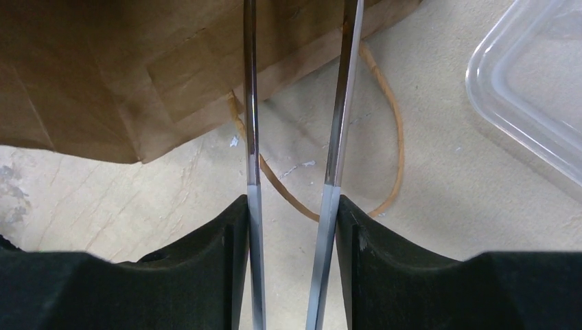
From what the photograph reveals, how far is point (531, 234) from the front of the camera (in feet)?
0.542

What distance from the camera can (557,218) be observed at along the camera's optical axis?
160mm

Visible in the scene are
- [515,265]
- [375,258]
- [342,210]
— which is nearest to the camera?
[515,265]

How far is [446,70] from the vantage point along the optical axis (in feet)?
0.520

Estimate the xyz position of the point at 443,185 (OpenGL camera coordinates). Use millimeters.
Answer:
(86, -10, -173)

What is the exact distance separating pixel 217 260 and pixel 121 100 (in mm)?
172

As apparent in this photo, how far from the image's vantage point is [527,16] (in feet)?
0.470

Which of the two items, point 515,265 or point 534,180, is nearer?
point 515,265

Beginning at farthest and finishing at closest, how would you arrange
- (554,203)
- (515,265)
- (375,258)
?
(554,203) → (375,258) → (515,265)

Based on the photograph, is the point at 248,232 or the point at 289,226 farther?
the point at 289,226

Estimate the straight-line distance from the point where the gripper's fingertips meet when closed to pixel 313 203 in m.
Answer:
0.050

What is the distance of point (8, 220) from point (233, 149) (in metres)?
0.266

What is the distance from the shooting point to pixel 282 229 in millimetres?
209

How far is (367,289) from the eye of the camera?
81mm

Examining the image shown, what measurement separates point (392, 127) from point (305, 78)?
0.060m

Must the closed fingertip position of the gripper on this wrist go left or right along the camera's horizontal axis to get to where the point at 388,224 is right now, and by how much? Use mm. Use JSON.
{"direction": "right", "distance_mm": 60}

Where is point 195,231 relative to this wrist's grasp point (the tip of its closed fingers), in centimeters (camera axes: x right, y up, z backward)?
(-3.2, -0.5, 5.2)

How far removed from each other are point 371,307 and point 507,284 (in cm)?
5.0

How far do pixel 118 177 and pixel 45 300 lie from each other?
9.42 inches

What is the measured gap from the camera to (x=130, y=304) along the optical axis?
46 millimetres

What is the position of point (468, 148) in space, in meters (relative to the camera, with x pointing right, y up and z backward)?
(0.096, 0.012, -0.164)

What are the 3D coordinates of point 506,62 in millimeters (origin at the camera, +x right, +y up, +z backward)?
(108, 55, -150)

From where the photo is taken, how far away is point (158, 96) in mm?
204

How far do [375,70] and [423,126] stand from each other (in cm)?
4.2

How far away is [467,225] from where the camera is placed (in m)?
0.174

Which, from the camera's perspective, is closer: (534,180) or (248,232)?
(248,232)

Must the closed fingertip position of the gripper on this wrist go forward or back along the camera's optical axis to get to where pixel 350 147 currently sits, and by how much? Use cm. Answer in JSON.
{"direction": "forward", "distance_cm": 3.3}
